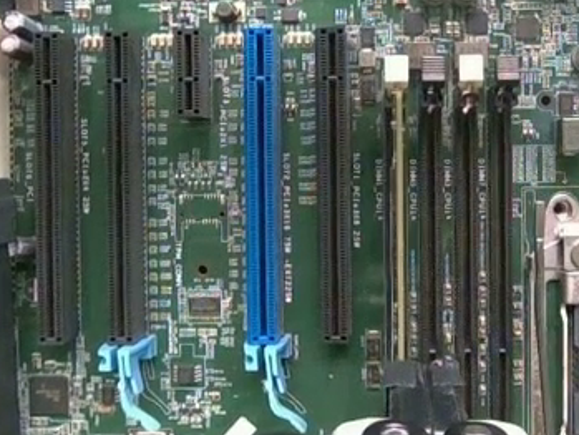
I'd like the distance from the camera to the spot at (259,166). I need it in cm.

19.2 centimetres

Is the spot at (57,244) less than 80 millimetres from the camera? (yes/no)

no

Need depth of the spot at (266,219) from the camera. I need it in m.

0.193 metres

